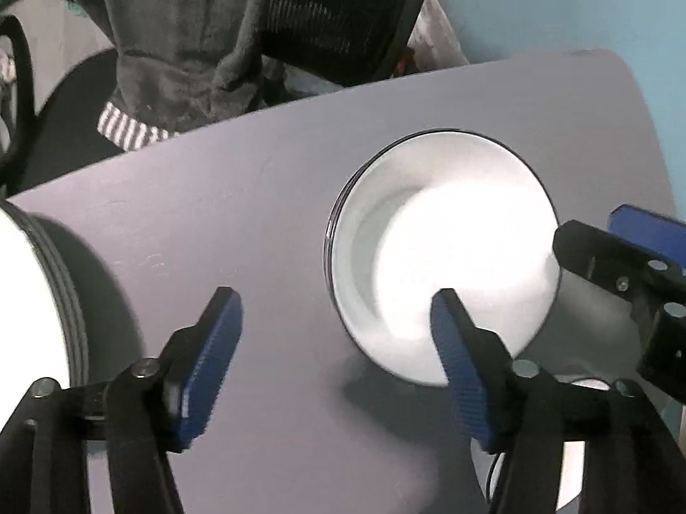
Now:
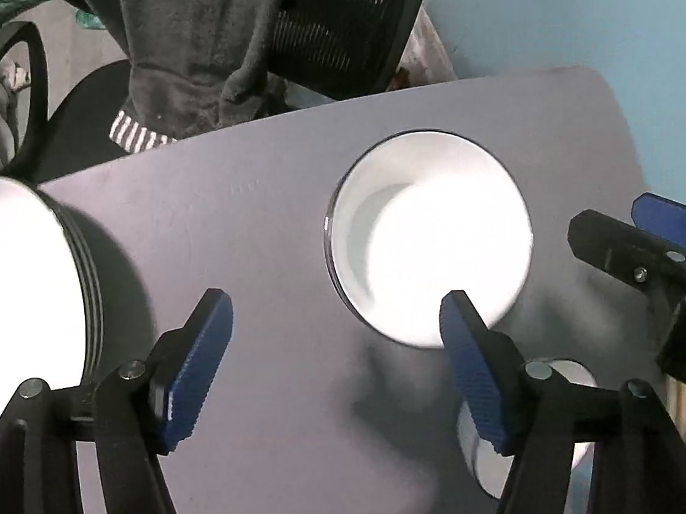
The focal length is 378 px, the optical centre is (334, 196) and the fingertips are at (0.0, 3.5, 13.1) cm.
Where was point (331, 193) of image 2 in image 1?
[336, 196]
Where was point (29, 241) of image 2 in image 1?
[2, 258]
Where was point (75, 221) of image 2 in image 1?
[49, 236]
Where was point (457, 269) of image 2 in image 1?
[476, 277]
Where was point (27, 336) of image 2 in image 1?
[11, 351]
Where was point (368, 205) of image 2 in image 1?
[379, 209]
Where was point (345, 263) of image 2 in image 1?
[348, 270]
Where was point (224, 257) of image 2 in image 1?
[215, 265]
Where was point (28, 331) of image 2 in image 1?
[12, 346]
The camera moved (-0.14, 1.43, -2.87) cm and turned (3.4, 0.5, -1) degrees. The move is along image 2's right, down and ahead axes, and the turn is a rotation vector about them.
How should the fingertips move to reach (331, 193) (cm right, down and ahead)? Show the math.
In image 1: (336, 196)
Lens distortion: small
Corrected for the turn = (336, 196) rotated by (-3.4, -0.5, 1) degrees = (333, 218)
Disparity in y = 218 - 193 = 25 px
Pixels from centre = 218 - 196 = 22 px
Depth = (focal length · move down - pixels from centre · move ahead) / disparity = (378 · 1.43 - 22 · (-2.87)) / 25 = (540.54 - (-63.14)) / 25 = 603.68 / 25 = 24.1 cm
Right of the camera = (x - centre x) · depth / focal length = (331 - 334) · 24.1 / 378 = -0.2 cm
Down from the camera = (y - centre y) · depth / focal length = (193 - 196) · 24.1 / 378 = -0.2 cm
From the fingertips = (right, down, depth) - fingertips = (-0.2, -0.2, 24.1) - (0.0, 3.5, 13.1) = (-0.2, -3.7, 11.0) cm
Between the fingers? no
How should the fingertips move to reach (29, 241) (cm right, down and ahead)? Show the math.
In image 1: (2, 258)
Lens distortion: too large to triangulate
Depth ≈ 19.5 cm
Right of the camera ≈ -20.9 cm
Down from the camera ≈ 3.1 cm
From the fingertips = (right, down, depth) - fingertips = (-20.9, 3.1, 19.5) - (0.0, 3.5, 13.1) = (-20.9, -0.4, 6.4) cm
Between the fingers? no
